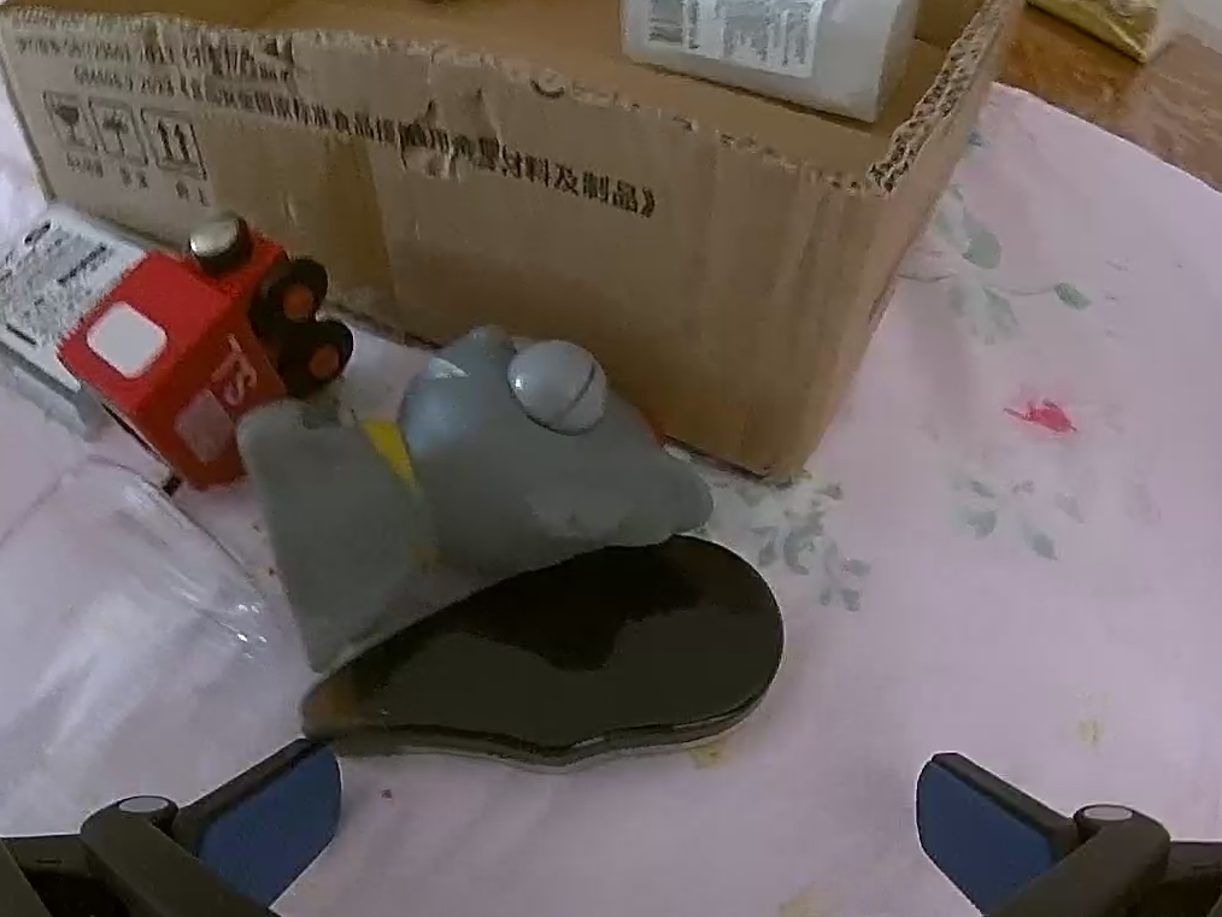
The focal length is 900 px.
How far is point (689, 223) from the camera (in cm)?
14.0
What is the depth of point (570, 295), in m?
0.165
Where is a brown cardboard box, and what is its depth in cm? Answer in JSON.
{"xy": [477, 157], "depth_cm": 14.8}
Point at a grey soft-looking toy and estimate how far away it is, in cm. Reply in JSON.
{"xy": [511, 462], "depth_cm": 13.9}
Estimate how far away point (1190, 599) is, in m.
0.181
